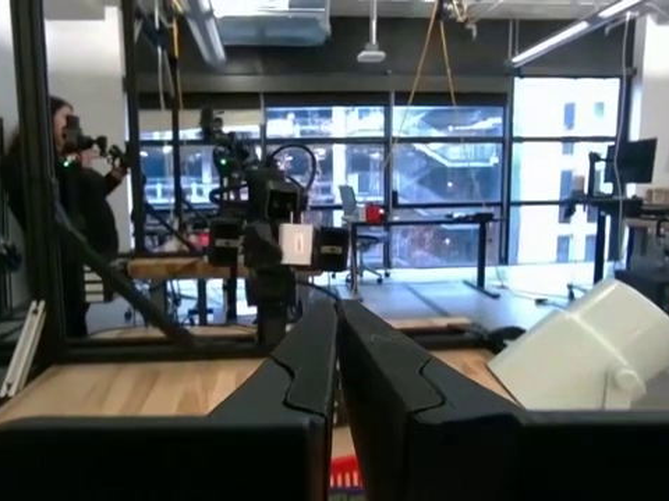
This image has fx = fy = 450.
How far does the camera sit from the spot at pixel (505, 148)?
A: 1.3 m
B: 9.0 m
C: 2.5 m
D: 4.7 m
D
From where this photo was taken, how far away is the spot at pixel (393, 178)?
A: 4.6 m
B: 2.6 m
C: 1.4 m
A
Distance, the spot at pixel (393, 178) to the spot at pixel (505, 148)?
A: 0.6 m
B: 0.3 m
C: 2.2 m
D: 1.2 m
D
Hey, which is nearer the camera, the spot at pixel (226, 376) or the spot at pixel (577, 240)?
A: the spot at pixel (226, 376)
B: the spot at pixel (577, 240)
A
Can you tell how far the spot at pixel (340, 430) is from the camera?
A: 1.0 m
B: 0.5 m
B
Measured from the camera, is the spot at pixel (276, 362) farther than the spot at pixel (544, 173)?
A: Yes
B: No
B
